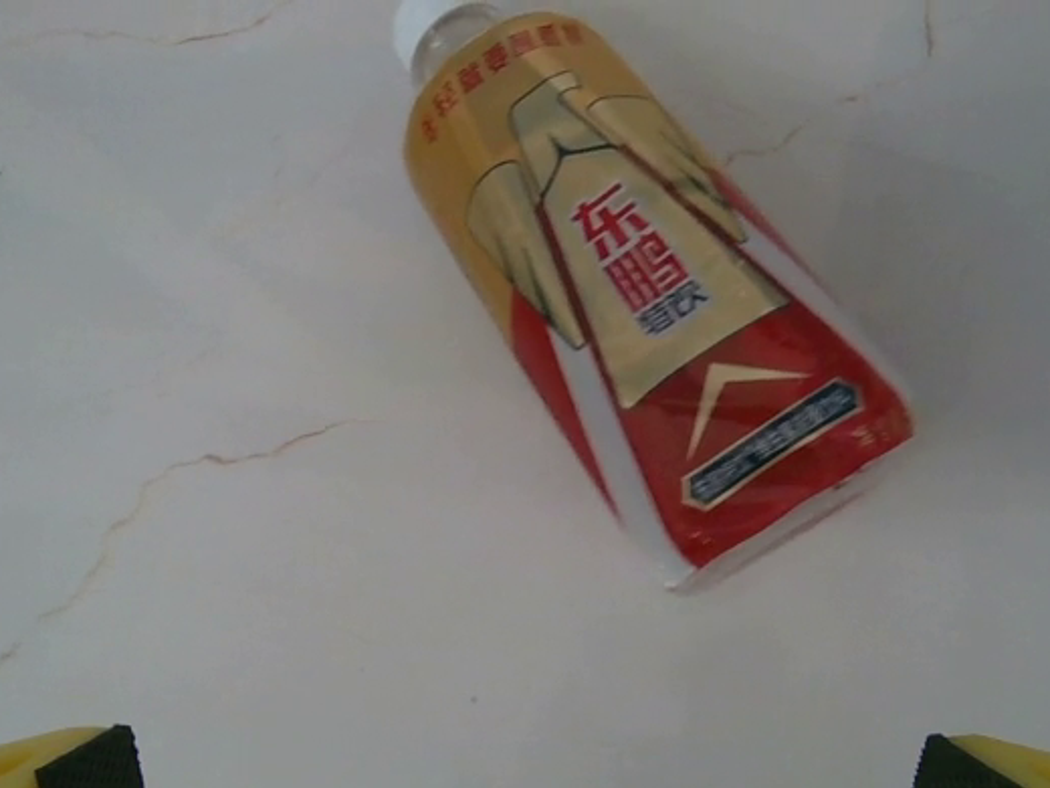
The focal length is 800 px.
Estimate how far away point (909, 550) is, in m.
0.203
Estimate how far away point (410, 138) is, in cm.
20.5
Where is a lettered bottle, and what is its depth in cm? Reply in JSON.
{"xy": [723, 403], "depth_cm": 16.0}
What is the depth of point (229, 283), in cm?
27.4
